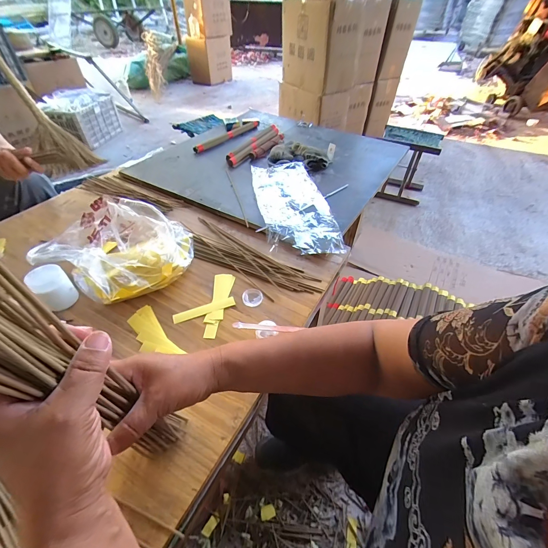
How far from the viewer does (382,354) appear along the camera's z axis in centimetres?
29.3

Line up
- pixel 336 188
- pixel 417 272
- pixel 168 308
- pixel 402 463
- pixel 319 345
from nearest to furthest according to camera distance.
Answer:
pixel 402 463, pixel 319 345, pixel 168 308, pixel 336 188, pixel 417 272

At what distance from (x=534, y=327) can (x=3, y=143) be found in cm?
119.8

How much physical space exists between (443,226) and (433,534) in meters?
1.464

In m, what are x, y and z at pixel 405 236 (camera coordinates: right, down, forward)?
(0.615, -0.176, 1.314)

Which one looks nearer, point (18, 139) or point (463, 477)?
point (463, 477)

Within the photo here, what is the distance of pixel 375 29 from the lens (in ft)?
5.440

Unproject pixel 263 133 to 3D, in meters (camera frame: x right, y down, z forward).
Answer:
(-0.036, -0.510, 1.021)

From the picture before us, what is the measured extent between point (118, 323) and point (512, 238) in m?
1.639

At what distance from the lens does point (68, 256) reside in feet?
1.625

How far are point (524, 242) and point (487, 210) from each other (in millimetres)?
268

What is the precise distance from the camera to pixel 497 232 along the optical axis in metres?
1.349

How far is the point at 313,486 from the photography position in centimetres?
67.9

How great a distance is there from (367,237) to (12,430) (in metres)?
1.283

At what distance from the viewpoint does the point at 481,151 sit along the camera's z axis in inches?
79.17

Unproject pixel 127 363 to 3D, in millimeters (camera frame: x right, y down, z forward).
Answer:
(-135, 83, 261)

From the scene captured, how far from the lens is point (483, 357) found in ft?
0.697

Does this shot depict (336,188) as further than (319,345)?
Yes

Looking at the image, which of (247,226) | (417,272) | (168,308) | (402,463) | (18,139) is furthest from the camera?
(18,139)

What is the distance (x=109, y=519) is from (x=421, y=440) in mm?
236

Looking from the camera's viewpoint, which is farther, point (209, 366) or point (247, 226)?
point (247, 226)

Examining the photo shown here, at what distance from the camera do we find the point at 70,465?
0.528 ft

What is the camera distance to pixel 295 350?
0.987 ft
